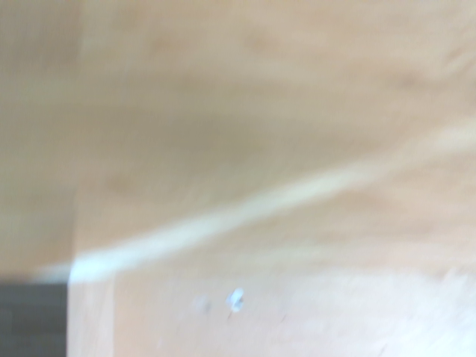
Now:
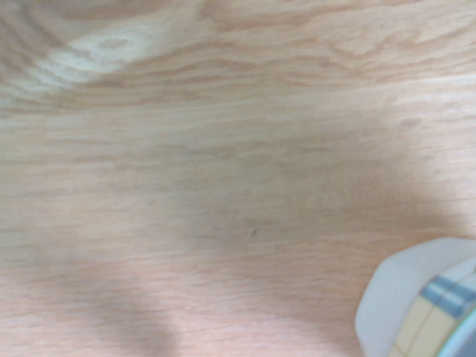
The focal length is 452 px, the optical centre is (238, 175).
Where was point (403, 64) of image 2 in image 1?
out of view
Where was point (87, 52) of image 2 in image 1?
out of view
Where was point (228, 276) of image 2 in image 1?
out of view
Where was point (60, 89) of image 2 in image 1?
out of view
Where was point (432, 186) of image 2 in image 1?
out of view
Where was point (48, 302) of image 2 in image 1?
out of view
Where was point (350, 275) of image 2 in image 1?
out of view
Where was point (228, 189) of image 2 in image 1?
out of view
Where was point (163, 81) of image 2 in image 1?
out of view
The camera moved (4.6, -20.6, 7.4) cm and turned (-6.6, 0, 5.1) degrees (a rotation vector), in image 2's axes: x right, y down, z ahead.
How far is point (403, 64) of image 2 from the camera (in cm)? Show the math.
In image 1: out of view, so can't triangulate
Depth by eye ≈ 15.0 cm
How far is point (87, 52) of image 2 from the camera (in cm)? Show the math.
In image 1: out of view, so can't triangulate
Depth by eye ≈ 14.8 cm
